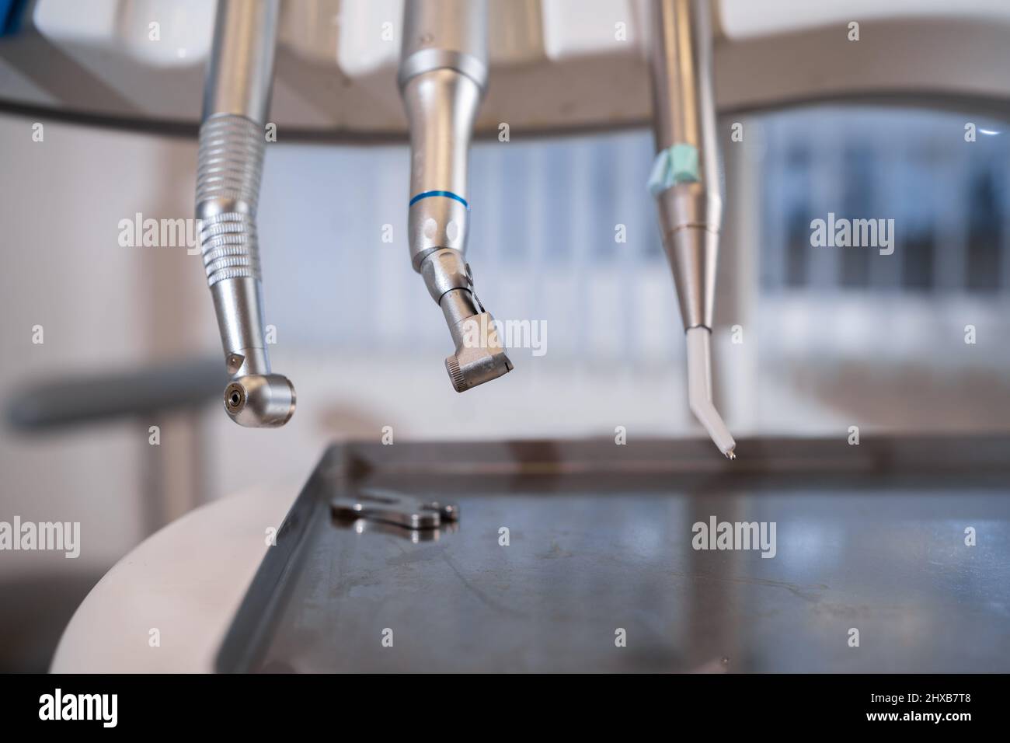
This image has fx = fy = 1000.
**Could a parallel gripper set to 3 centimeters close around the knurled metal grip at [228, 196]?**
yes

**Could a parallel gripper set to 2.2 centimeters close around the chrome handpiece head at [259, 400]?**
yes

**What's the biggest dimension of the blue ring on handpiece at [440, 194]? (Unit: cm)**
1.3 centimeters

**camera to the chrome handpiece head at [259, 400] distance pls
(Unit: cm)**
21.9 centimeters

